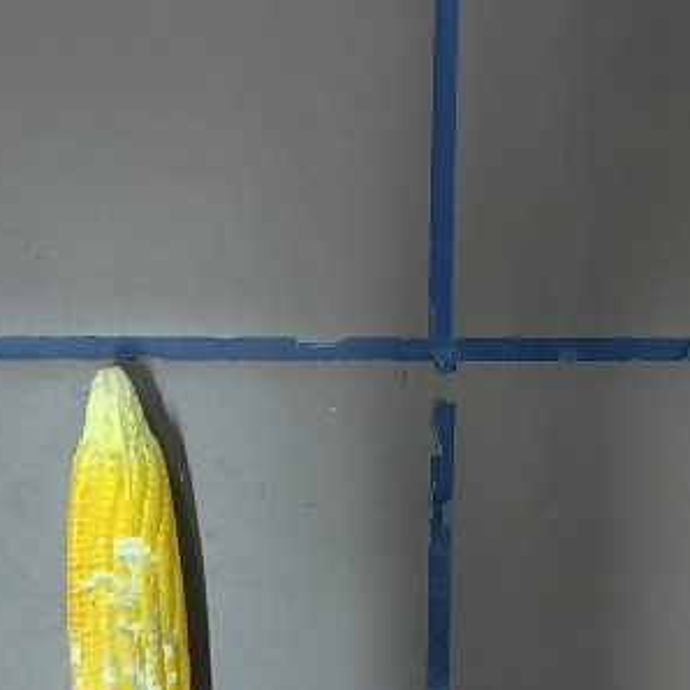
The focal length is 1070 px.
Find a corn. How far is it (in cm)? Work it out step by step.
Pixel: (128, 598)
Edge pixels: (67, 592), (181, 585)
Apparent span = √((181 - 67)² + (592 - 585)²) = 114 px
True span ≈ 4.4 cm
Depth = focal length · true span / apparent span = 1070 · 4.4 / 114 = 41.3 cm
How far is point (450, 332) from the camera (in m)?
0.420
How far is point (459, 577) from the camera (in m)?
0.440
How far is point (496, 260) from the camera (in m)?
0.413
